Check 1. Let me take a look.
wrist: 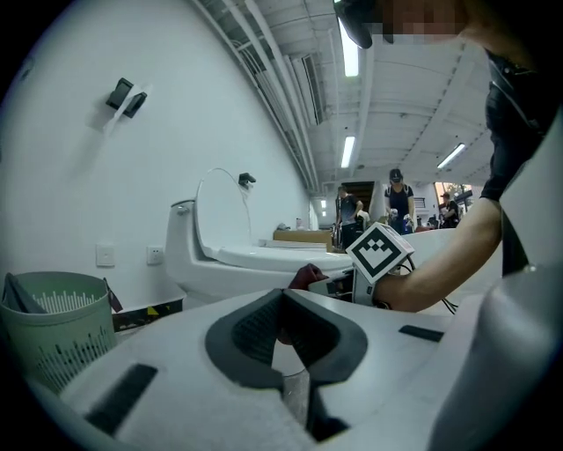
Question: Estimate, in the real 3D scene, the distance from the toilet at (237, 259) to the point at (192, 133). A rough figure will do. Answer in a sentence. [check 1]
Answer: A straight line from the toilet at (237, 259) to the point at (192, 133) would be 94 centimeters long.

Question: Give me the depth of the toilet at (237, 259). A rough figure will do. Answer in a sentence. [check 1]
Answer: Relative to the camera, the toilet at (237, 259) sits at a depth of 34 centimeters.

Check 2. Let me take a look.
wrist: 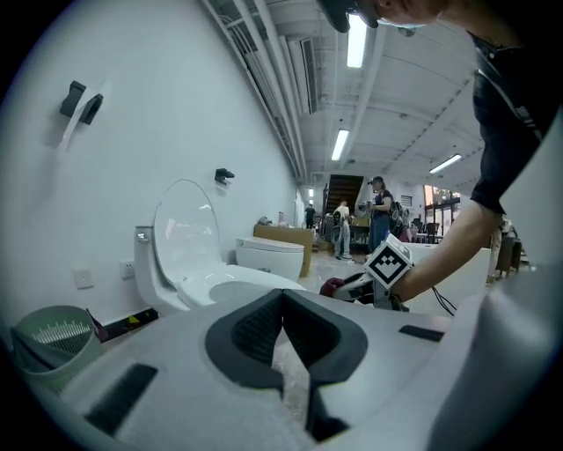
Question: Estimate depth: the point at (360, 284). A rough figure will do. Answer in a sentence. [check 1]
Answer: The distance between the lens and the point at (360, 284) is 16 centimeters.

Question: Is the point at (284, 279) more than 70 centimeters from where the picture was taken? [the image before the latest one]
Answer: No

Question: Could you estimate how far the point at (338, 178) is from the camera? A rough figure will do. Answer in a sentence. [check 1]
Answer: The camera sees the point at (338, 178) at a depth of 445 centimeters.

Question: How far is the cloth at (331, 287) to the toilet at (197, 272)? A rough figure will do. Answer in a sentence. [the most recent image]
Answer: The 3D distance between the cloth at (331, 287) and the toilet at (197, 272) comes to 50 centimeters.

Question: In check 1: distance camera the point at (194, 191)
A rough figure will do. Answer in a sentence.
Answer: The point at (194, 191) appears at a camera distance of 77 centimeters.

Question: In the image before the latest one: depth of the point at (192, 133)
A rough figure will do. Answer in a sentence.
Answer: The depth of the point at (192, 133) is 70 centimeters.

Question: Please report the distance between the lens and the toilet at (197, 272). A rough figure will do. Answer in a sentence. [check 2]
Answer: Along the camera's viewing axis, the toilet at (197, 272) is 47 centimeters out.

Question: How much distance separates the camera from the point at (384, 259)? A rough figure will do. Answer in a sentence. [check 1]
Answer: Along the camera's viewing axis, the point at (384, 259) is 15 centimeters out.

